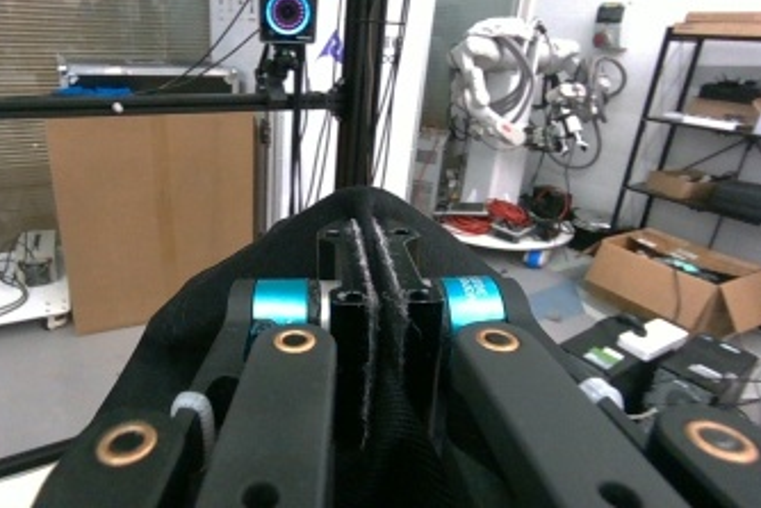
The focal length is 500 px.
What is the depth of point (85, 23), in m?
2.177
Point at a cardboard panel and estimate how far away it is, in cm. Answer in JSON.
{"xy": [151, 206], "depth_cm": 191.5}
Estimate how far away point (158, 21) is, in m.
2.303
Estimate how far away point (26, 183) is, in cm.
229.6
